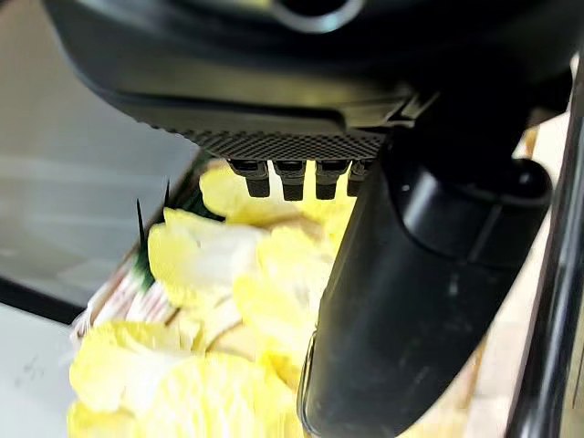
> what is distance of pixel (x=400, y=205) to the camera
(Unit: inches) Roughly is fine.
It's roughly 2 inches from the lens.
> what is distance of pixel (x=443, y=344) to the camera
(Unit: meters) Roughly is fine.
Maybe 0.06 meters.
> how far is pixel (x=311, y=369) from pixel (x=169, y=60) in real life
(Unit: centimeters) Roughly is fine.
Close to 9 centimeters.
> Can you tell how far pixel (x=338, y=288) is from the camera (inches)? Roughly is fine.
It's roughly 3 inches from the lens.
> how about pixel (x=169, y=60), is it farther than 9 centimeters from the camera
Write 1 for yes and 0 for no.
0
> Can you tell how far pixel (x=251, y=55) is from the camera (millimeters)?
It's about 41 millimeters away.
